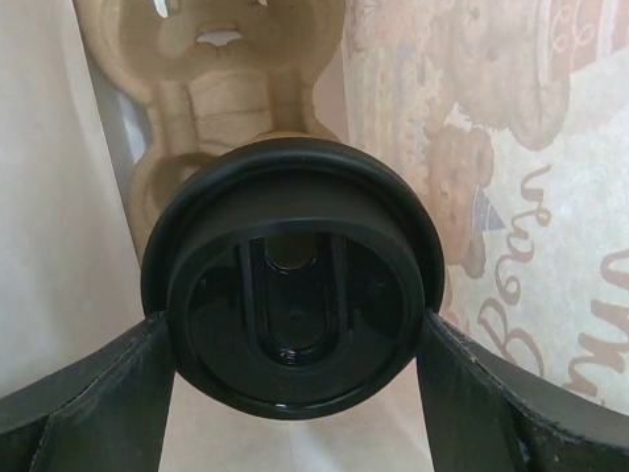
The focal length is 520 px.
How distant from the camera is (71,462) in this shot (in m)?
0.075

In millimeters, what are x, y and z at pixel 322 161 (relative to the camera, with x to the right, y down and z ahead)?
(2, -19, 134)

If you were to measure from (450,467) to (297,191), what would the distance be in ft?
0.236

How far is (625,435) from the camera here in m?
0.065

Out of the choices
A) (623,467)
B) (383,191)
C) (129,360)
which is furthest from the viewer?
(383,191)

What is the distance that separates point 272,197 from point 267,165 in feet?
0.033

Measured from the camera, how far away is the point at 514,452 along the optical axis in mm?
77

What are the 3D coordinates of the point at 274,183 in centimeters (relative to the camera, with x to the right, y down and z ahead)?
(-1.0, -1.3, 13.3)

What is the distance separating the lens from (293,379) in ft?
0.486

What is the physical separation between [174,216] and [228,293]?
0.081 feet

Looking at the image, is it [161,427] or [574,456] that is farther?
[161,427]

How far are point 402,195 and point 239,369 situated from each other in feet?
0.218

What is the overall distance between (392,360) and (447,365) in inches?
1.39

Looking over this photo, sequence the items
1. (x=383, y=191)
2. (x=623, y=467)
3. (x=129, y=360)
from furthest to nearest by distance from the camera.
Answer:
(x=383, y=191) → (x=129, y=360) → (x=623, y=467)

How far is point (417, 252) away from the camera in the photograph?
0.145 metres

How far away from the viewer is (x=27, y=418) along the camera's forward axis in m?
0.072

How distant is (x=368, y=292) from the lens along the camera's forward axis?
138 millimetres

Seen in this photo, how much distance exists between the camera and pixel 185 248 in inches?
5.11

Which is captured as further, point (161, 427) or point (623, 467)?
point (161, 427)

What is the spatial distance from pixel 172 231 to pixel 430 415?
0.266 ft

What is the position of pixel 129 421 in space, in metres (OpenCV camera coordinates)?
(-0.037, 0.037, 0.100)

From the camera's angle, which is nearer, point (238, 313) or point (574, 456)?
point (574, 456)

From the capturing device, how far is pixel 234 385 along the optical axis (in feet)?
0.483
